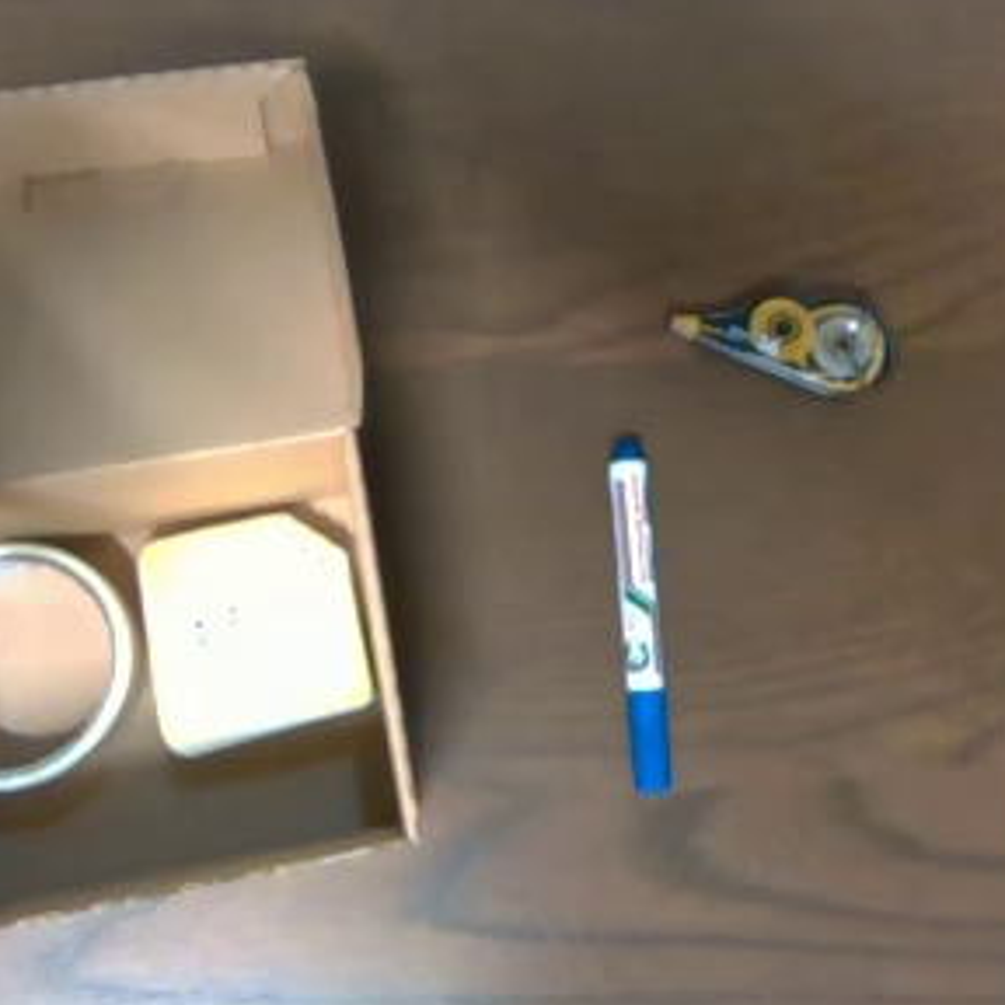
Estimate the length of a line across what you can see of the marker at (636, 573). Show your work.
True size ≈ 14.5 cm
Edge pixels: (625, 437), (654, 792)
Size in pixels = √((654 − 625)² + (792 − 437)²) = 356 px
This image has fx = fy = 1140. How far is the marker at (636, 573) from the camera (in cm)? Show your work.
Distance from the camera = focal length × true size ÷ size in pixels = 1140 × 14.5 ÷ 356 = 46.4 cm
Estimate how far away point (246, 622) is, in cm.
43.2
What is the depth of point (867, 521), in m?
0.488
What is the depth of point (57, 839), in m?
0.428
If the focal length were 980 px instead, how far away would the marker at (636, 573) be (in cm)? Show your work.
Distance from the camera = focal length × true size ÷ size in pixels = 980 × 14.5 ÷ 356 = 39.9 cm
